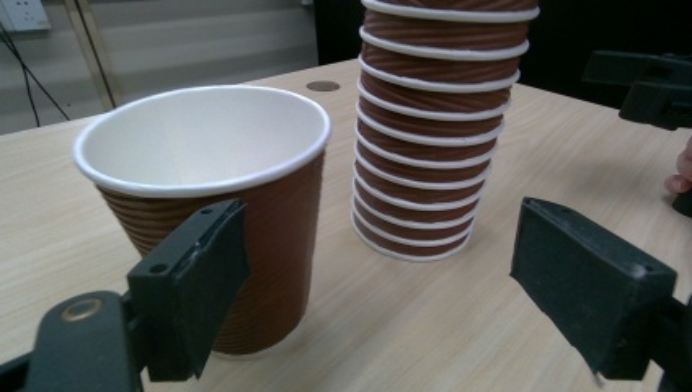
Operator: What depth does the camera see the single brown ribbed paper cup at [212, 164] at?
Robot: about 18.0 cm
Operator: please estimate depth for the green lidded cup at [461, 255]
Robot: can't see any green lidded cup
